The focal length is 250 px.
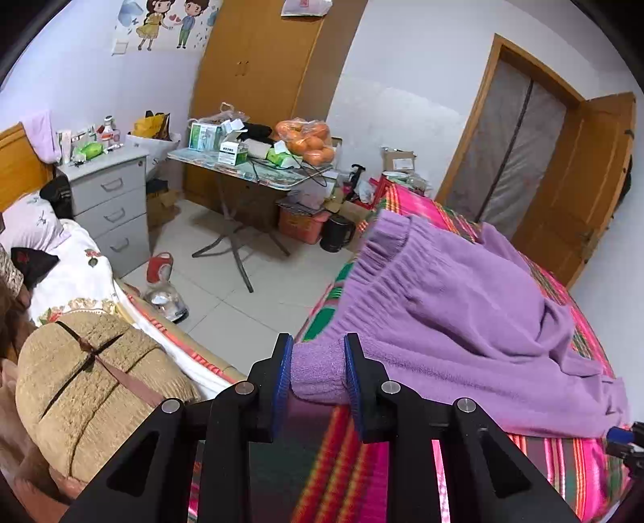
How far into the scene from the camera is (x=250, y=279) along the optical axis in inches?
47.94

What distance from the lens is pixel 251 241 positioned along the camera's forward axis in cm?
147.6

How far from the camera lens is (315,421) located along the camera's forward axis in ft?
0.378

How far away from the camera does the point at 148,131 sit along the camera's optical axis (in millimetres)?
901

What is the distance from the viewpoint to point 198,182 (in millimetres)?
1576

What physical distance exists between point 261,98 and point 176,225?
37.18 inches

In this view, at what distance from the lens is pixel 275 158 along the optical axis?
917 mm

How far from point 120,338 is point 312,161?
1.017 meters

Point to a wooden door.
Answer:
[584, 181]

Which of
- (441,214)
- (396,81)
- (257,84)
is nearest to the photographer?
(441,214)

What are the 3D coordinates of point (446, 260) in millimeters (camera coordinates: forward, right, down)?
(176, 99, -12)

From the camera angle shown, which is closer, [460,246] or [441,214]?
[460,246]

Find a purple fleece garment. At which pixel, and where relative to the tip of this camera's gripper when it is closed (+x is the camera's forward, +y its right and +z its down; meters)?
(463, 306), offset (0.034, 0.109, -0.012)

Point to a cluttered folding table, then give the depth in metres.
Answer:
(250, 169), 0.807 metres

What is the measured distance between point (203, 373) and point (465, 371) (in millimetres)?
411

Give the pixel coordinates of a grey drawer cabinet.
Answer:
(109, 193)

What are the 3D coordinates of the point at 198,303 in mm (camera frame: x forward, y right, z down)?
(1004, -538, 122)

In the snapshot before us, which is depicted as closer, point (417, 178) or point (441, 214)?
point (441, 214)

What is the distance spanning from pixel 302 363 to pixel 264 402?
0.172 feet

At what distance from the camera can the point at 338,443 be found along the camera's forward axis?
0.356 feet

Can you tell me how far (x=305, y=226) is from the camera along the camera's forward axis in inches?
61.02
